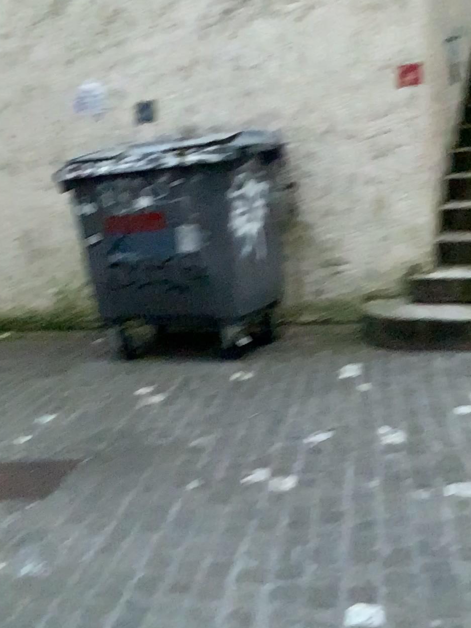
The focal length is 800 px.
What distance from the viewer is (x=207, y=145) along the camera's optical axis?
467 cm

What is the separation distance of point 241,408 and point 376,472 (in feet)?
3.16

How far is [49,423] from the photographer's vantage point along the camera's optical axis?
12.9 feet

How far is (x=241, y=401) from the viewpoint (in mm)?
3950

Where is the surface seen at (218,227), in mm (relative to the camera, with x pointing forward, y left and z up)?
(4456, 93, 486)

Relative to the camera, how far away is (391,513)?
2.74 meters

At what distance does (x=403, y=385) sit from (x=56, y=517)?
5.77 feet

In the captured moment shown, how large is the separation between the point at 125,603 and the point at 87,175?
301 cm

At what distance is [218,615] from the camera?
2323 millimetres

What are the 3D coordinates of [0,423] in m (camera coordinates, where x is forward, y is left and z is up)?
(4.03, 1.17, -0.54)

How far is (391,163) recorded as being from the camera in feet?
15.6

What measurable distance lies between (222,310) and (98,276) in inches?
35.3

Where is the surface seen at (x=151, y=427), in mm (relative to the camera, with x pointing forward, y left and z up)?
(3752, 391, -522)

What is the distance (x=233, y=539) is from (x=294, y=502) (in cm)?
30

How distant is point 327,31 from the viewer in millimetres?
4777

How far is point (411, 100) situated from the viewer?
466cm

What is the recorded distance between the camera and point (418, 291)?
4.64m
